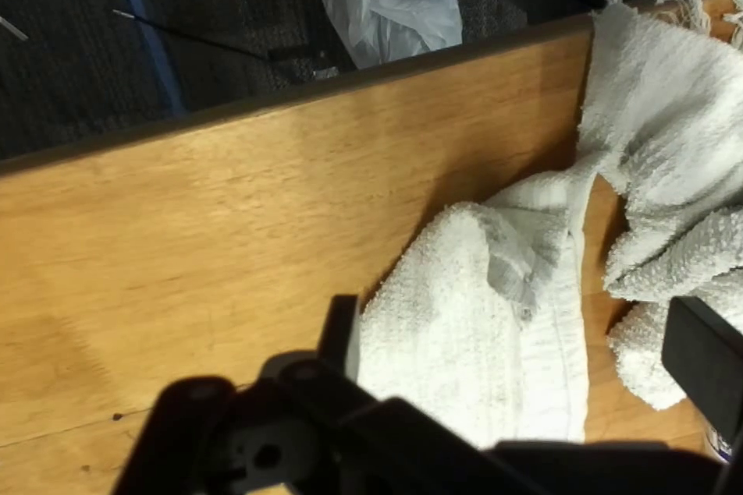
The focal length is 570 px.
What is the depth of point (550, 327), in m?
0.30
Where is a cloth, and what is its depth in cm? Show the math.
Location: (471, 324)
Endpoints: (376, 295), (580, 304)
Size in pixels = sqrt((580 - 376)^2 + (304 - 295)^2) = 204 px
Physical size: about 10.4 cm
Depth = focal length * physical size / size in pixels = 570 * 10.4 / 204 = 29.1 cm
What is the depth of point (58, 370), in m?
0.29
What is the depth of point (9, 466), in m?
0.32
